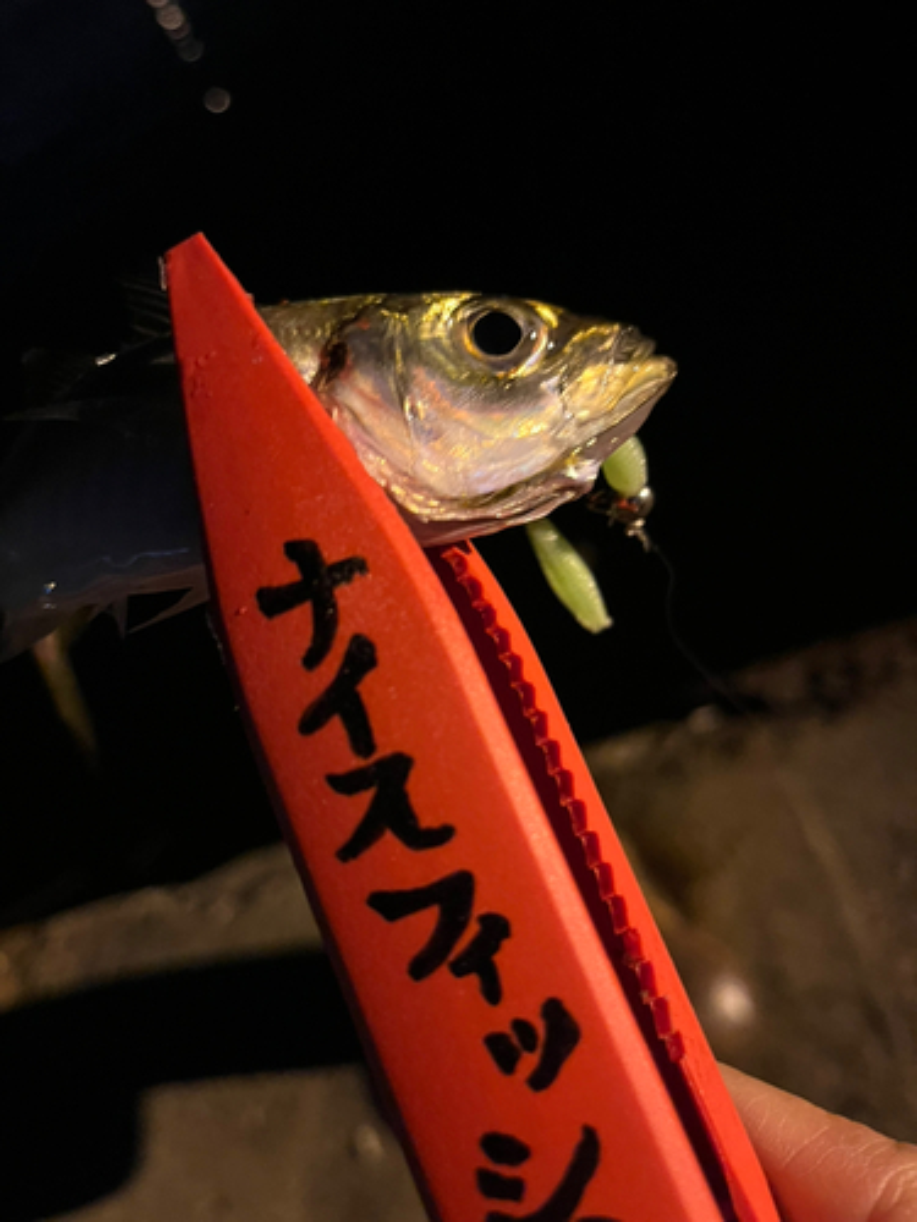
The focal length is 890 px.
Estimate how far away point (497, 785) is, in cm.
8.3
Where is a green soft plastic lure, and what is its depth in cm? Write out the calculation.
Pixel: (617, 509)
Endpoints: (563, 604), (641, 446)
Size in the image = √((641 − 563)² + (604 − 446)²) = 176 px
Real size ≈ 2.5 cm
Distance from the camera = focal length × real size ÷ size in the image = 890 × 2.5 ÷ 176 = 12.6 cm
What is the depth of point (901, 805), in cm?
16.9
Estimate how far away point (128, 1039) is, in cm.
16.0
